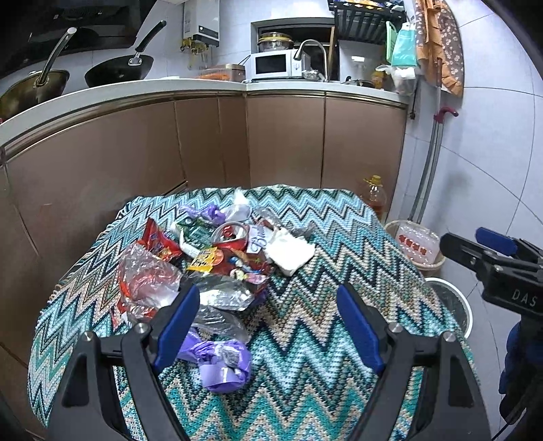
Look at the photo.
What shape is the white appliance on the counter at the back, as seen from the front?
It is rectangular.
From the camera, how far is the white napkin at [288, 251]?
about 0.286m
I need to know: is the point at [429, 328] nearer the camera than the spot at [221, 363] is? True or false?
false
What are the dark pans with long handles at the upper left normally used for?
Cooking or frying food
Give the depth of the zigzag-patterned table cloth at [305, 339] relative to the camera.
about 0.196m
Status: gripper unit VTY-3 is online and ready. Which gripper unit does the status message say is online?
The gripper unit that is online is VTY-3.
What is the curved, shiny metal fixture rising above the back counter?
A faucet
